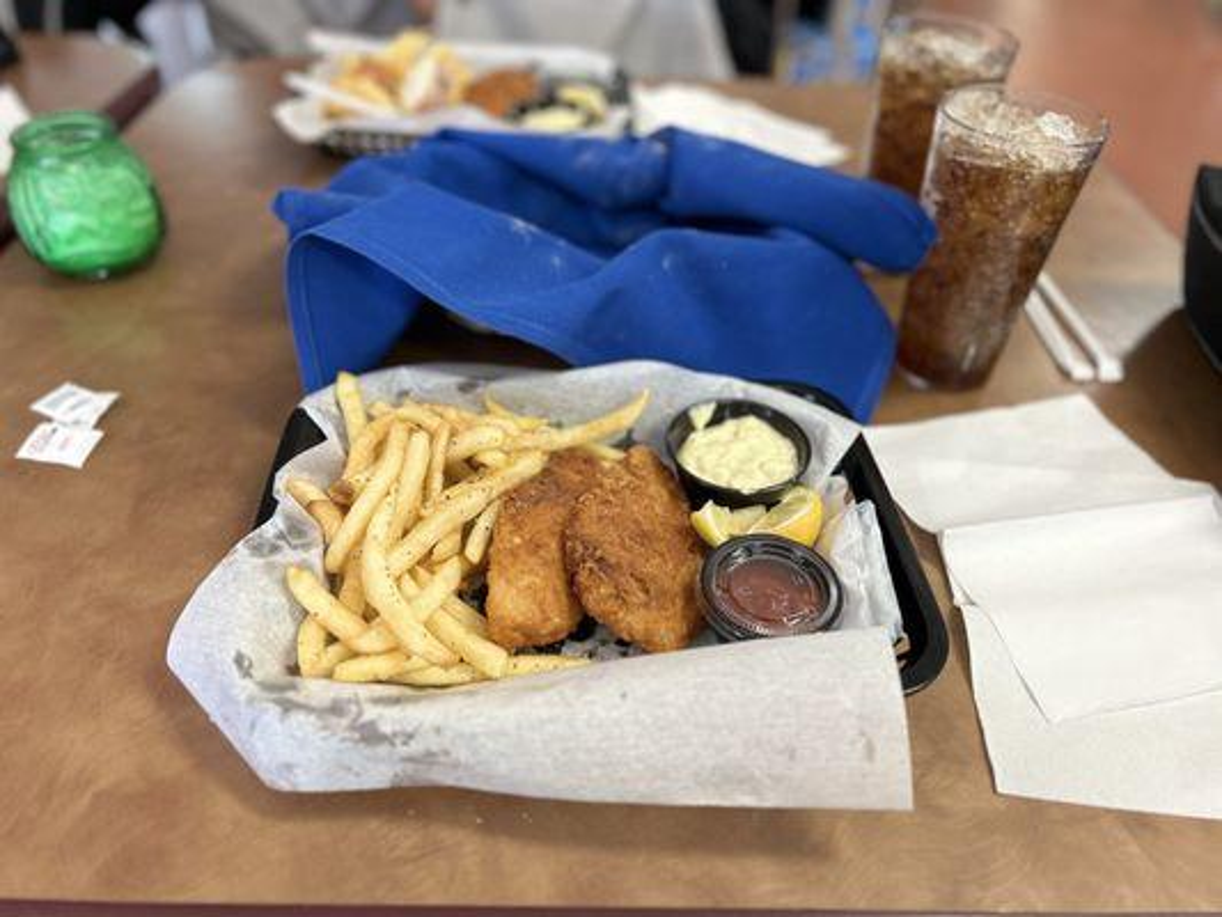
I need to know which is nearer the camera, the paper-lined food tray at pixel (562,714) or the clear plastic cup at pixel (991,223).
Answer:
the paper-lined food tray
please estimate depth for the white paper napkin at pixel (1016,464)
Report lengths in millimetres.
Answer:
roughly 614 millimeters
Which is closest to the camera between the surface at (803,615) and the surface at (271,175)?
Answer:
the surface at (803,615)
